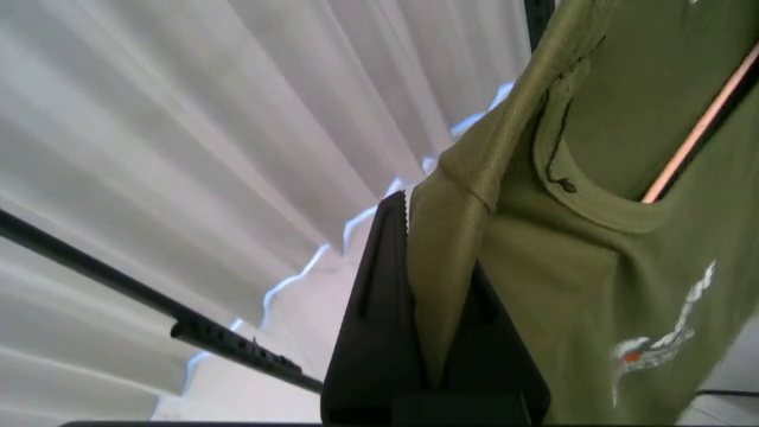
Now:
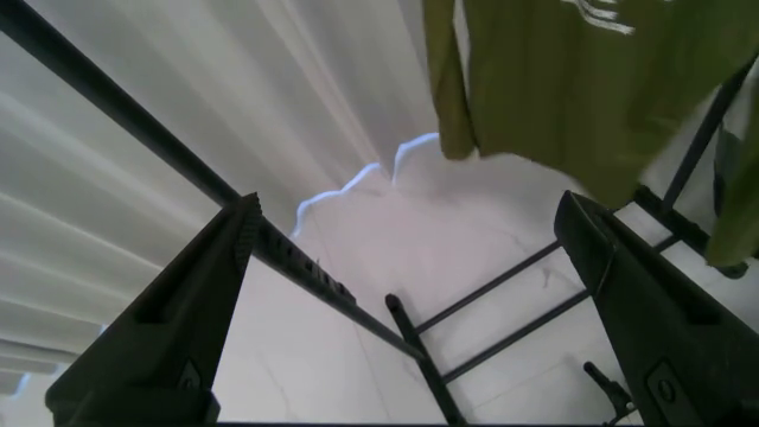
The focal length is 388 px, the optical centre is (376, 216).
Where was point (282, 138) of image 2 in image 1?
[236, 239]
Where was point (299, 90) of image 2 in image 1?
[242, 196]
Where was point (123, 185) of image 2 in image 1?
[94, 310]
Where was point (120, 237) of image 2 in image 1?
[94, 361]
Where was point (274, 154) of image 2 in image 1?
[231, 255]
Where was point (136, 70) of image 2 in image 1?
[95, 209]
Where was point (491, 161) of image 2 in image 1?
hidden
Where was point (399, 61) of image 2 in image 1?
[324, 155]
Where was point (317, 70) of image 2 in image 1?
[254, 177]
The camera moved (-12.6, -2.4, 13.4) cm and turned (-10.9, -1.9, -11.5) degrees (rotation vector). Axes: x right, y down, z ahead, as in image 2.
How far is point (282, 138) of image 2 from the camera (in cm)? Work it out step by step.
Match in image 1: (236, 239)
Lens distortion: small
Without the rotation = (236, 239) rotated by (10.9, 1.9, 11.5) degrees = (254, 138)
Parallax in x = 254 - 282 = -28 px
Pixels from centre = 254 - 376 = -122 px
Depth = (focal length * move right - pixels from centre * move ahead) / parallax = (388 * (-12.6) - (-122) * 13.4) / (-28) = (-4888.8 - (-1634.8)) / (-28) = -3254 / (-28) = 116.2 cm
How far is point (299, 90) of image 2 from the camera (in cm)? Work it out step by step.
Match in image 1: (242, 196)
Lens distortion: small
Without the rotation = (242, 196) rotated by (10.9, 1.9, 11.5) degrees = (266, 95)
Parallax in x = 266 - 299 = -33 px
Pixels from centre = 266 - 376 = -110 px
Depth = (focal length * move right - pixels from centre * move ahead) / parallax = (388 * (-12.6) - (-110) * 13.4) / (-33) = (-4888.8 - (-1474)) / (-33) = -3414.8 / (-33) = 103.5 cm
